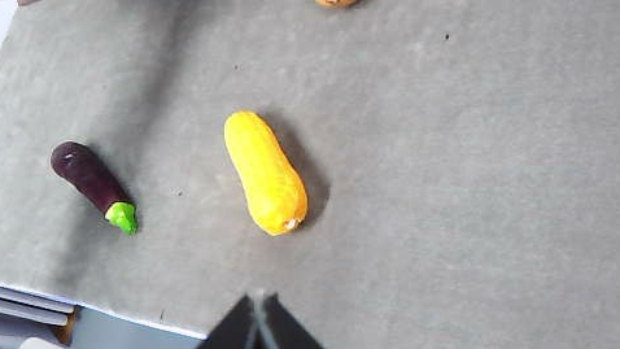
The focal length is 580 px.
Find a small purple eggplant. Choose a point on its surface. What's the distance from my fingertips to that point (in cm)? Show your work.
Where the fingertips would meet: pixel (262, 307), depth ≈ 13.4 cm
Small purple eggplant: pixel (94, 183), depth ≈ 61.1 cm
Ahead = object depth − fingertip depth = 61.1 − 13.4 = 47.7 cm
Right of the fingertips ≈ -17.7 cm
Down from the fingertips ≈ -3.8 cm
Straight-line distance = √(ahead² + right² + down²) = √(47.7² + (-17.7)² + (-3.8)²) = 51.0 cm
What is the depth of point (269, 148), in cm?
47.8
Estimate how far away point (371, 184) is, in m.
0.441
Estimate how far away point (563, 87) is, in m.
0.378
